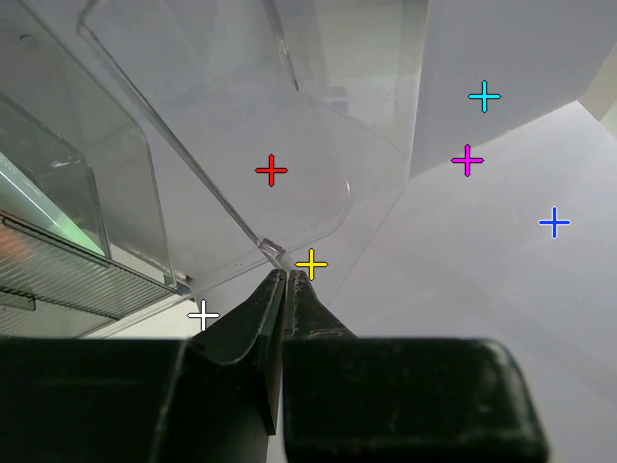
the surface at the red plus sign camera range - 57.2 centimeters.
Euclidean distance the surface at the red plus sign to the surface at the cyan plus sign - 39.2 centimeters.
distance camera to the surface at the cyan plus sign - 64.3 centimeters.
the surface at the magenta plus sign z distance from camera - 79.9 centimeters.
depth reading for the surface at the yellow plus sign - 81.1 centimeters.
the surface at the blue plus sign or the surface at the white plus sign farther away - The surface at the white plus sign.
